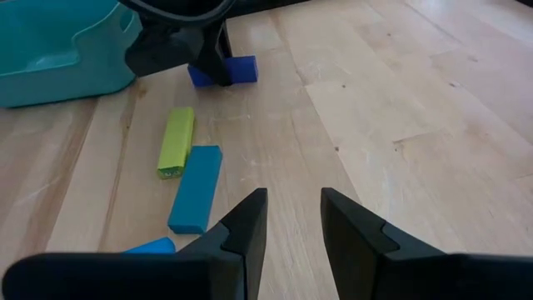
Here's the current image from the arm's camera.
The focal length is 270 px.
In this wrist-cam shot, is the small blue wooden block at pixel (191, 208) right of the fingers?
no
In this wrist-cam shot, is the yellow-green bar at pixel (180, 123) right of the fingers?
no
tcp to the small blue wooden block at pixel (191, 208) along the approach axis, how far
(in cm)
7.0
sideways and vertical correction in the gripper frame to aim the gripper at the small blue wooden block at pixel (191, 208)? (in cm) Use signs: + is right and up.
(-6.4, -5.0)
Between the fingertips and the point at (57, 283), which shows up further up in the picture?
the fingertips
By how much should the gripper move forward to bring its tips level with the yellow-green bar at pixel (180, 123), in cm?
15.2
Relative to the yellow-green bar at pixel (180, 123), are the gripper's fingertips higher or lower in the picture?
lower
